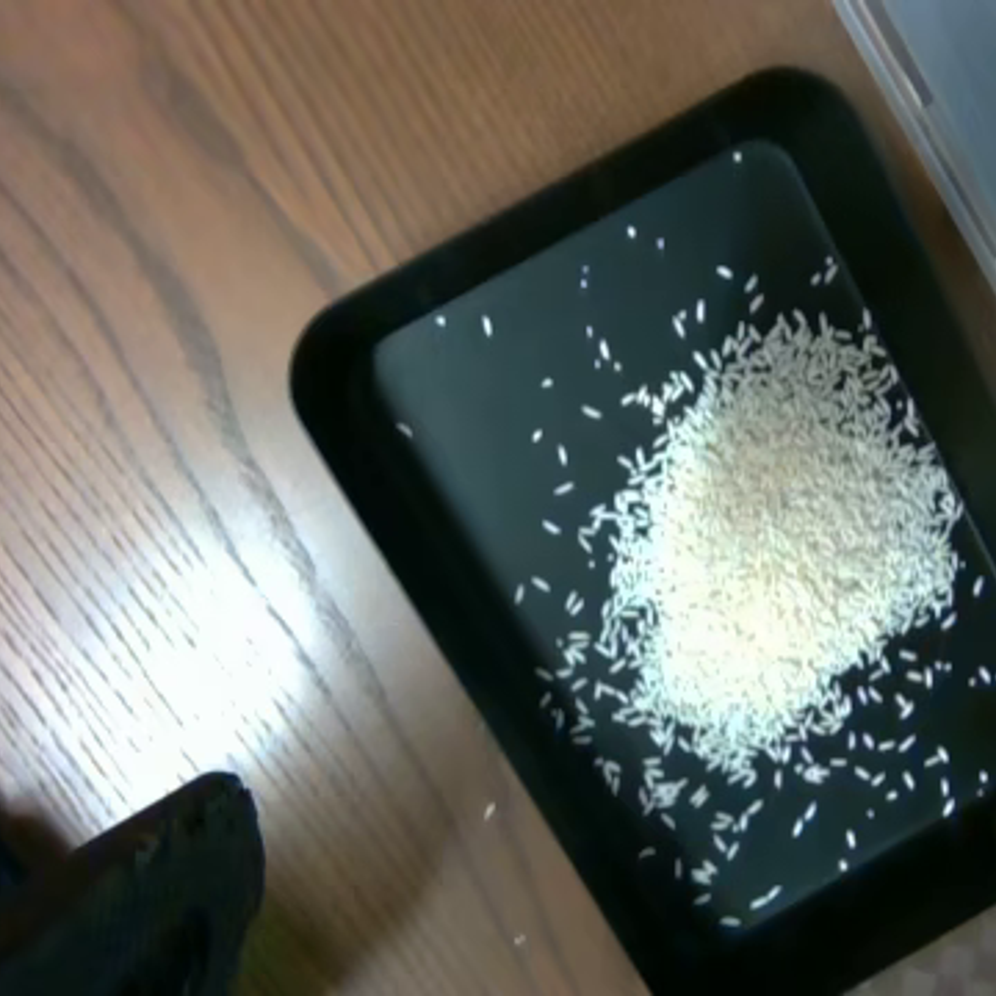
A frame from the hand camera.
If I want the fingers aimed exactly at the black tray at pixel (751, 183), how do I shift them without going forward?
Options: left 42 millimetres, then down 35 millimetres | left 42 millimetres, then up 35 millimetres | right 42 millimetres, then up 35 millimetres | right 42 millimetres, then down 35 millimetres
right 42 millimetres, then up 35 millimetres
